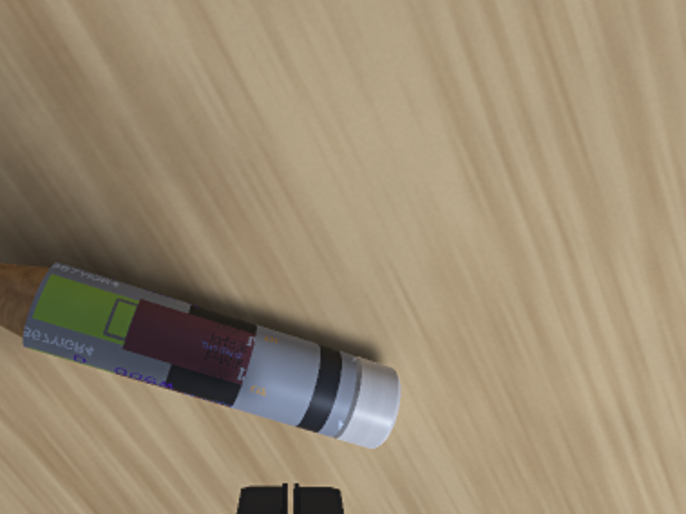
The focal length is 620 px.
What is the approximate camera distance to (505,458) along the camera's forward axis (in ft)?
0.48

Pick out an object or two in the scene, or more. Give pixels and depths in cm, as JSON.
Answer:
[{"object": "marker", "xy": [174, 344], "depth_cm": 11.1}]

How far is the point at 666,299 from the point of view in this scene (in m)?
0.13

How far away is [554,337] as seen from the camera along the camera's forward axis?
135 mm

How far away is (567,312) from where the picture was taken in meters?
0.13

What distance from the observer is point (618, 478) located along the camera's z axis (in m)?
0.15

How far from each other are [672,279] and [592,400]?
0.103ft

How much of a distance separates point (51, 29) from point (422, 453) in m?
0.12

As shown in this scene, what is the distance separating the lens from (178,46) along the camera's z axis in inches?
4.13

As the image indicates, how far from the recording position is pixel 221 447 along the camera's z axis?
14.1 centimetres

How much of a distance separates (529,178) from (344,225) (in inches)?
1.41

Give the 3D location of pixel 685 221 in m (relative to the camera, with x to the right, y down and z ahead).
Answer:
(0.066, -0.007, 0.126)

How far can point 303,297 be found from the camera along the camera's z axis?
0.416 ft

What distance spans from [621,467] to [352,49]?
4.48 inches

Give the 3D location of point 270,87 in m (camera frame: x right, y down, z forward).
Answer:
(-0.013, -0.030, 0.109)
